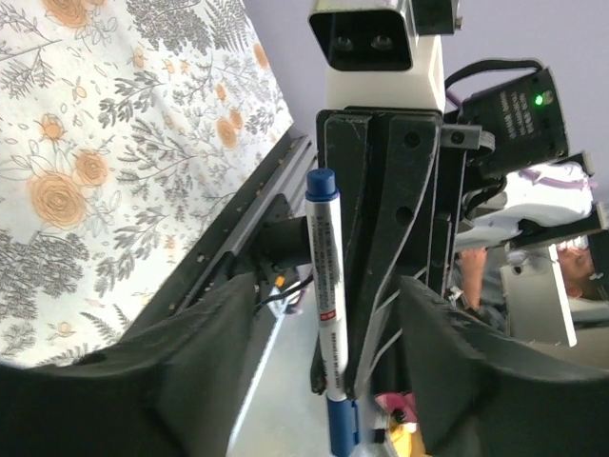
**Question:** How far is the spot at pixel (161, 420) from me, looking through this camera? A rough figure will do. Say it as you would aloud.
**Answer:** sixty-eight millimetres

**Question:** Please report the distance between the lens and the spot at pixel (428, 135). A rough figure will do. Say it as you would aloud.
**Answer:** one hundred seventy-one millimetres

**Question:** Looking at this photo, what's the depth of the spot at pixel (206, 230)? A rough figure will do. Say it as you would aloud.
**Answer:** four hundred sixty-two millimetres

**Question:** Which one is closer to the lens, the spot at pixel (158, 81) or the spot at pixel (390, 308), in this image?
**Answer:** the spot at pixel (390, 308)

